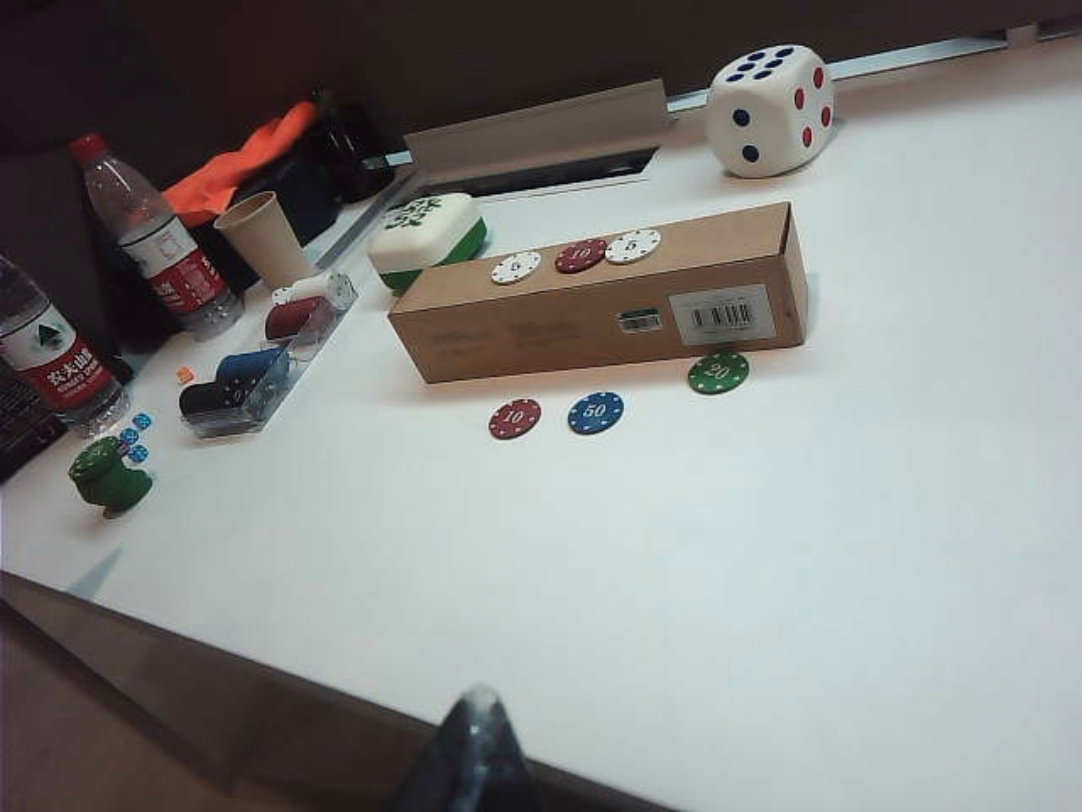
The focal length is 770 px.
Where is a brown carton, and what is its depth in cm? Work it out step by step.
Location: (597, 296)
Edge pixels: (586, 240), (610, 364)
Size in pixels = √((610 - 586)² + (364 - 240)²) = 126 px
Real size ≈ 8.8 cm
Depth = focal length × real size / size in pixels = 770 × 8.8 / 126 = 53.8 cm
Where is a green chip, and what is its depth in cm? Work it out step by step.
Location: (719, 371)
Edge pixels: (688, 373), (749, 373)
Size in pixels = 749 - 688 = 61 px
Real size ≈ 3.8 cm
Depth = focal length × real size / size in pixels = 770 × 3.8 / 61 = 48.0 cm
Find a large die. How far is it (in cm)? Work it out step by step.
Location: (771, 110)
Edge pixels: (705, 111), (834, 111)
Size in pixels = 834 - 705 = 129 px
Real size ≈ 10.7 cm
Depth = focal length × real size / size in pixels = 770 × 10.7 / 129 = 63.9 cm
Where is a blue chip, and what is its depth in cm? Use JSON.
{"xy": [597, 410], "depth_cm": 50.2}
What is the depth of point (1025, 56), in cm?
65.1
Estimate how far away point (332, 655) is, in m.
0.427
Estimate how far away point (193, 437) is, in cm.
68.6
